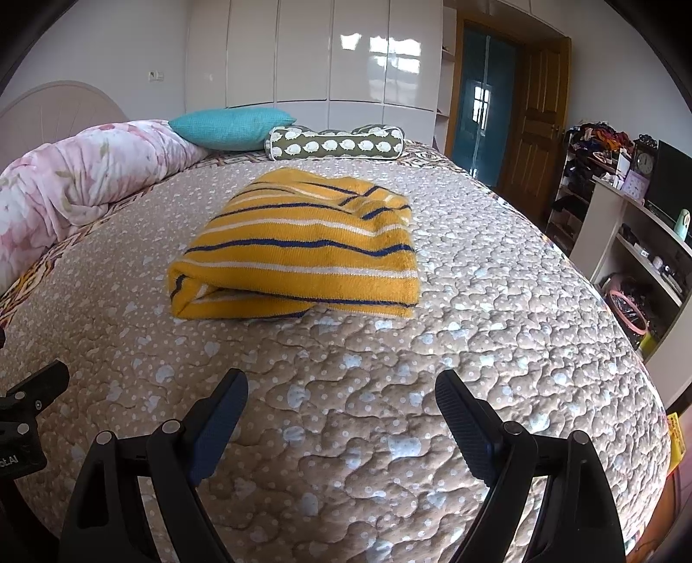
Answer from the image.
<question>Range to the spot at <539, 413> (meters)?</question>
<answer>0.132m.</answer>
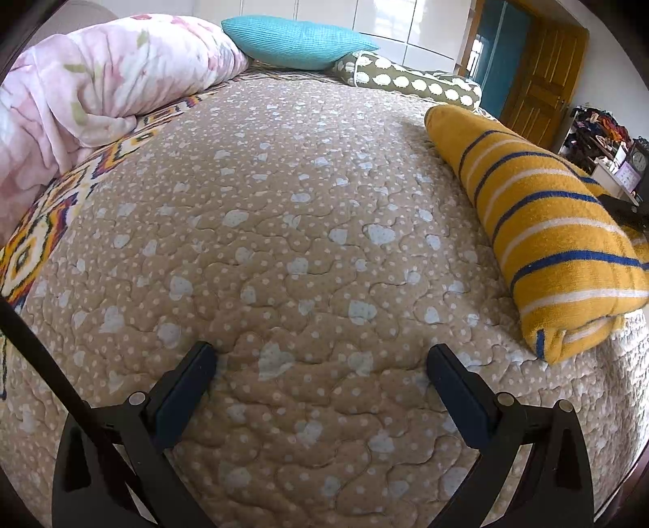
<question>Range to the spot at <250, 241> (meters)?</question>
<answer>0.143m.</answer>
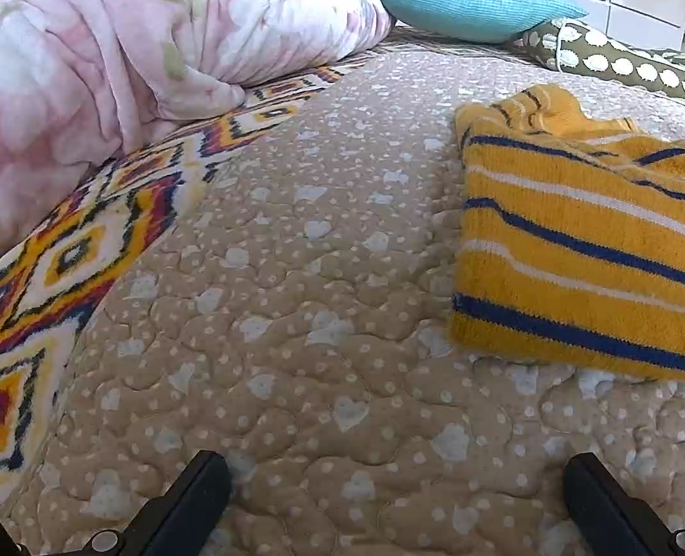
<question>Range to the spot at <308, 465> (meters)?</question>
<answer>0.101m.</answer>
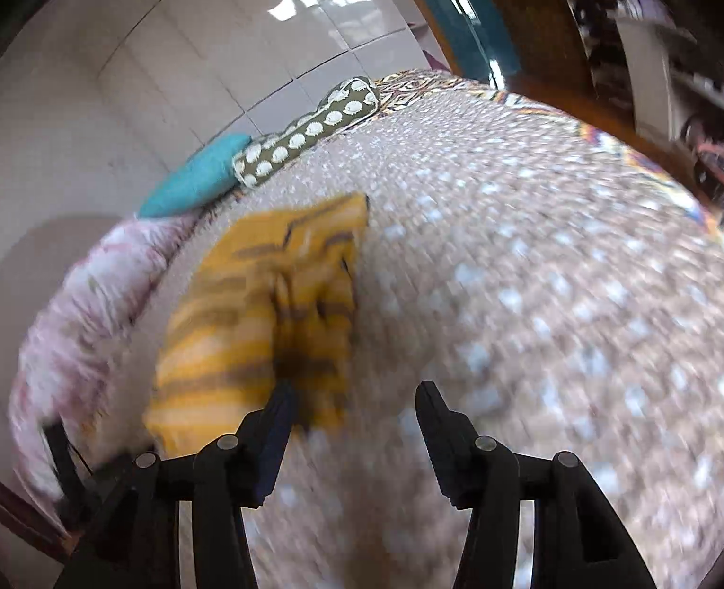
<question>Range to the spot at <521, 356> (meters)?</question>
<answer>0.127m.</answer>
